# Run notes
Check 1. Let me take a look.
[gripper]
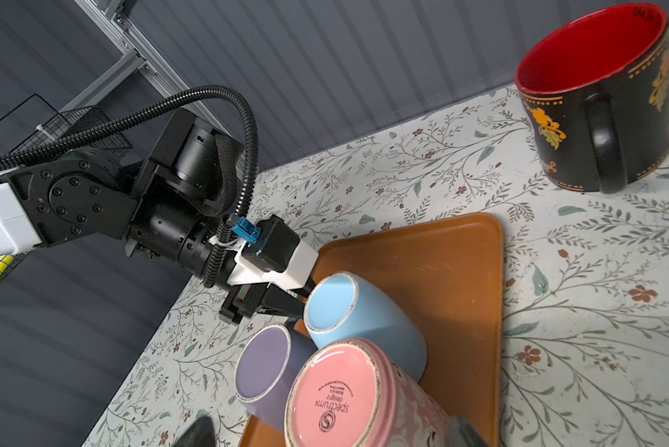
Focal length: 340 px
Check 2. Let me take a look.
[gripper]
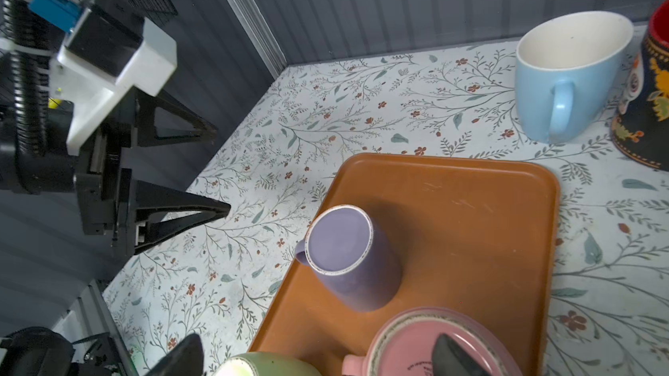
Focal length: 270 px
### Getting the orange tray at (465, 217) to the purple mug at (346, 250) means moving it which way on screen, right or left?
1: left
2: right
1

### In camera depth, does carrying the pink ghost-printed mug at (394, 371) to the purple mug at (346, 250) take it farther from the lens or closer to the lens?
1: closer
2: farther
2

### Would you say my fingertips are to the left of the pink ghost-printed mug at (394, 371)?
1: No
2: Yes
2

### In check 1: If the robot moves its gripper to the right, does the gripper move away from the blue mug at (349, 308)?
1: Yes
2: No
2

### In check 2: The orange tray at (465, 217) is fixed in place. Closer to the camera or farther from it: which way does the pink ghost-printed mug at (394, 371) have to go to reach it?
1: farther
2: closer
1

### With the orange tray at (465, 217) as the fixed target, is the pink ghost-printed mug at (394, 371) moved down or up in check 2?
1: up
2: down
1

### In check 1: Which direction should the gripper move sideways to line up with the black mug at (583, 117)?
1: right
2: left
1

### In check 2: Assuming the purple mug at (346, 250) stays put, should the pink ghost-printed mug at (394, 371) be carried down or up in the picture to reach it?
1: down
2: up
2

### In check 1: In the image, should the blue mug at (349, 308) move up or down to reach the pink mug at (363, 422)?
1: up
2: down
2

